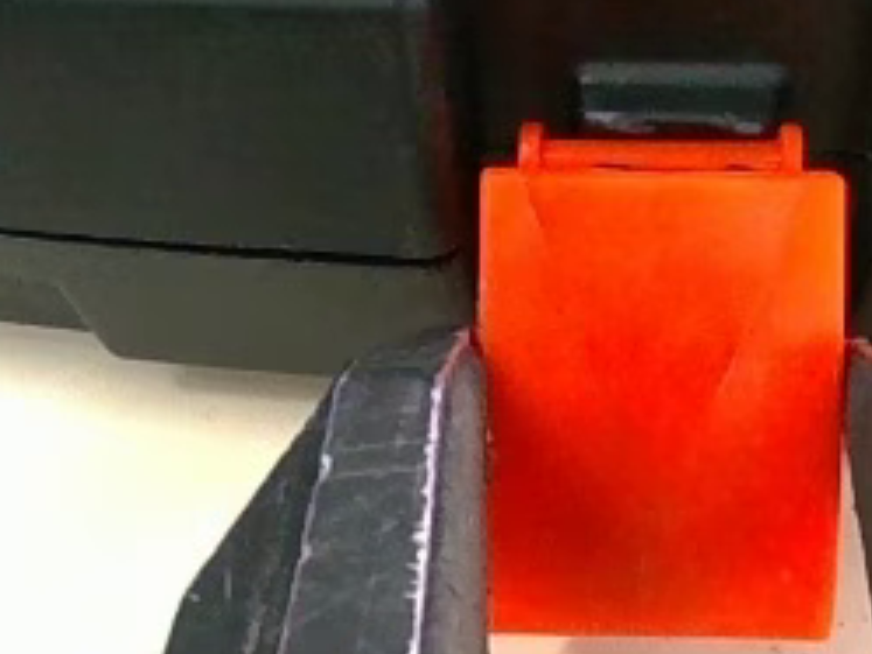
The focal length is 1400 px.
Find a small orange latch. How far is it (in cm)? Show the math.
Position in the image: (667, 274)
Edge pixels: (663, 141), (663, 634)
Apparent span = 634 − 141 = 493 px
True span ≈ 3.8 cm
Distance from the camera = focal length × true span ÷ apparent span = 1400 × 3.8 ÷ 493 = 10.8 cm
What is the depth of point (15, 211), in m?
0.12
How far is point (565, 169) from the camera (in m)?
0.10
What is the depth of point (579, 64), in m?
0.11
